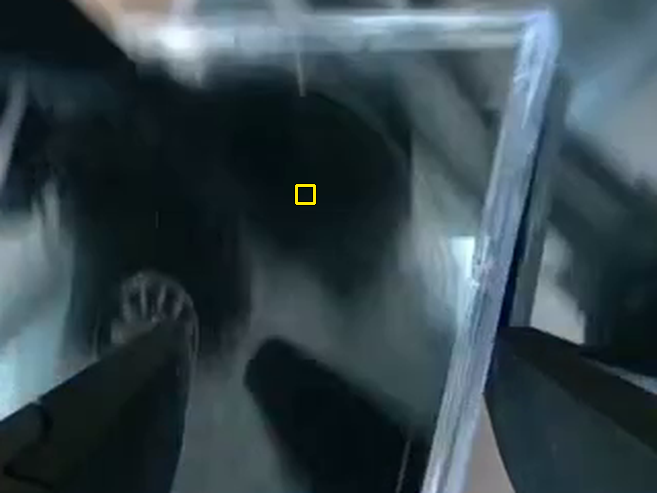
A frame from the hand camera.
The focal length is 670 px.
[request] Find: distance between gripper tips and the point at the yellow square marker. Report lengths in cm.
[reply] ~4.2 centimeters
